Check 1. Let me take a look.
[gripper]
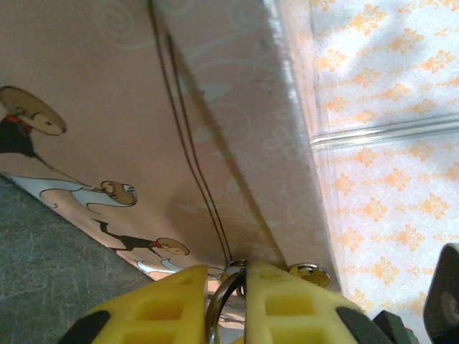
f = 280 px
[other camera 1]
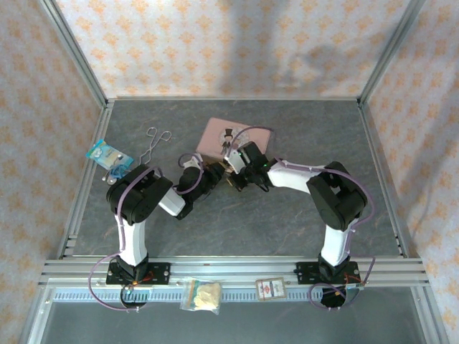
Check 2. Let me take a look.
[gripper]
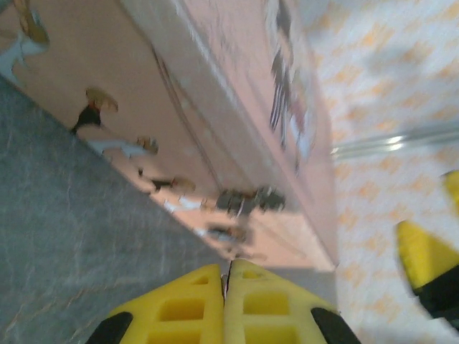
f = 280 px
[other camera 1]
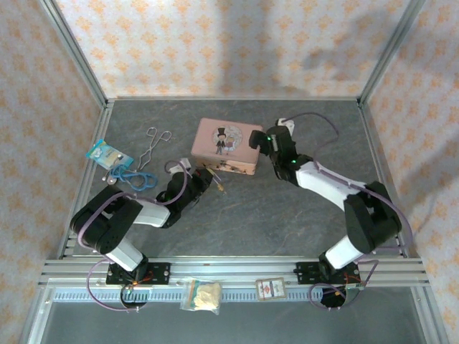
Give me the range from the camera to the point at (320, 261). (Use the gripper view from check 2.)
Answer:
About 8.0 inches
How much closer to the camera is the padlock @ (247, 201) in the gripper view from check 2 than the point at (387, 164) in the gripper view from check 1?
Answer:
22.2 inches
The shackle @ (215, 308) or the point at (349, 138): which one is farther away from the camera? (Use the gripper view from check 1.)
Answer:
The point at (349, 138)
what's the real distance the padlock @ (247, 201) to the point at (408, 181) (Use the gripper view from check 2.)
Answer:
About 28.8 inches
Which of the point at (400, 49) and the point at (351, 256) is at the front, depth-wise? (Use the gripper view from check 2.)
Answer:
The point at (400, 49)
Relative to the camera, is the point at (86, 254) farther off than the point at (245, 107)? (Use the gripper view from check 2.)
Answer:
Yes
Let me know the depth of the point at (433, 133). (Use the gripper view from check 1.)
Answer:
About 27.0 inches
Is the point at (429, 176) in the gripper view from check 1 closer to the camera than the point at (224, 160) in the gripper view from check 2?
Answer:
No
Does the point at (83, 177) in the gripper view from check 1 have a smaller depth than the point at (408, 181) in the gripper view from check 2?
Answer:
Yes
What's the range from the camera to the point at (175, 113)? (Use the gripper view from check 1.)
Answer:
About 2.1 inches
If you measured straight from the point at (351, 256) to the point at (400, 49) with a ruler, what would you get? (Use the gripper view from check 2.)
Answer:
About 18.9 inches
